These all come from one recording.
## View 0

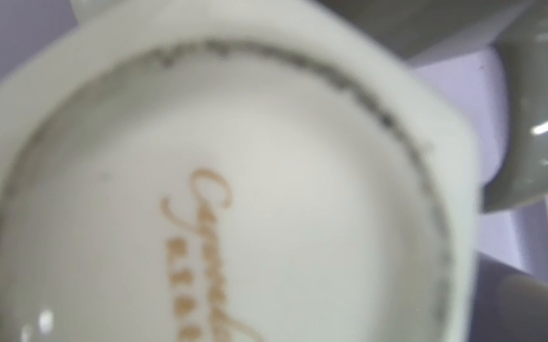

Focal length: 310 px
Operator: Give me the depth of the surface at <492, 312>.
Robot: 89 millimeters
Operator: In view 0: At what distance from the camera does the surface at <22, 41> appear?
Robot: 114 millimeters
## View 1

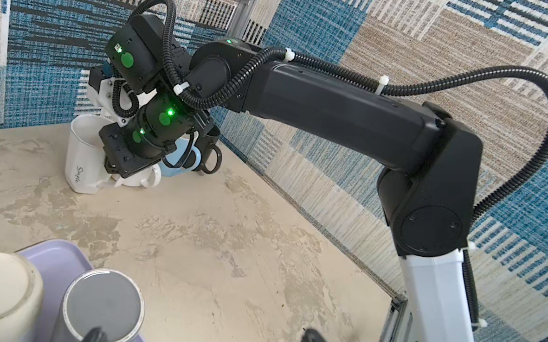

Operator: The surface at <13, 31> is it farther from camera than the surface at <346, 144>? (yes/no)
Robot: yes
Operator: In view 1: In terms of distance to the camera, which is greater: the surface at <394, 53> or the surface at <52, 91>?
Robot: the surface at <394, 53>
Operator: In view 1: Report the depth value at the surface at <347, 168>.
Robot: 812 millimeters
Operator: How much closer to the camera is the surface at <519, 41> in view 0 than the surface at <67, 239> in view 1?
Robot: 347 millimeters
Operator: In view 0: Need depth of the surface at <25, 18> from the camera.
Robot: 113 millimeters
